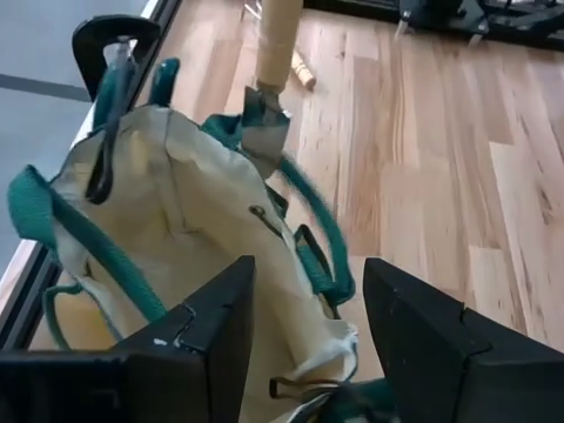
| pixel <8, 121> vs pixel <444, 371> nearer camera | Pixel <444, 371>. |
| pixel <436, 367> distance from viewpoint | 66 mm. |
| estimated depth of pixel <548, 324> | 342 mm. |
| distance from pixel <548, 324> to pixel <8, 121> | 1781 mm. |
